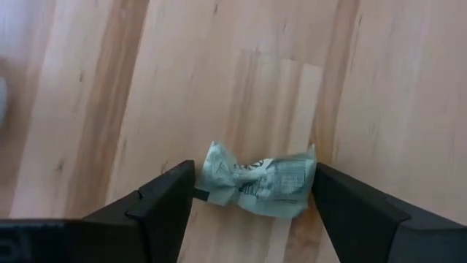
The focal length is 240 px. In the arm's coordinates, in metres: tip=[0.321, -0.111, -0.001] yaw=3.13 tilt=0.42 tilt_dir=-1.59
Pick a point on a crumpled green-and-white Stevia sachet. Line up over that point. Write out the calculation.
Crumpled green-and-white Stevia sachet: at (259, 185)
Going straight down, the gripper lands at: (257, 174)
Gap right in the image ≈ 0.000 m
Gap up in the image ≈ -0.004 m
Image right, in the arm's axes = (cos(yaw), sin(yaw)) = (cos(3.13), sin(3.13)) = (-1.000, 0.012)
Image up, in the arm's axes = (-sin(yaw), cos(yaw)) = (-0.012, -1.000)
Move = gap right × image right + gap up × image up = 0.000 × (-1.000, 0.012) + (-0.004) × (-0.012, -1.000) = (0.000, 0.004) m
Target = tip + move = (0.321, -0.111) + (0.000, 0.004) = (0.321, -0.107) m
Length of the move = √(0.000² + 0.004²) = 0.004 m
Lined up before the move (within 0.02 m)? 0.004 < 0.02, so yes
